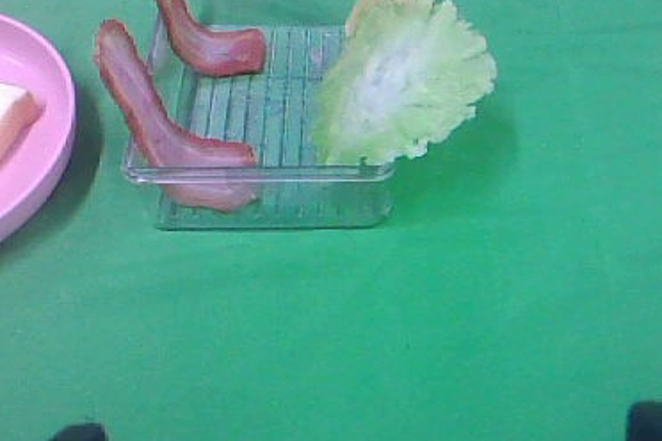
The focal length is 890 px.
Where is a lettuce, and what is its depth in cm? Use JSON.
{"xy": [413, 70], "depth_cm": 45.1}
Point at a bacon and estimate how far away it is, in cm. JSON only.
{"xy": [210, 52], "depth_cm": 53.1}
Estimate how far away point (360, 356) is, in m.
0.408
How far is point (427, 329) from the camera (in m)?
0.417
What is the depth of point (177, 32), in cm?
51.6
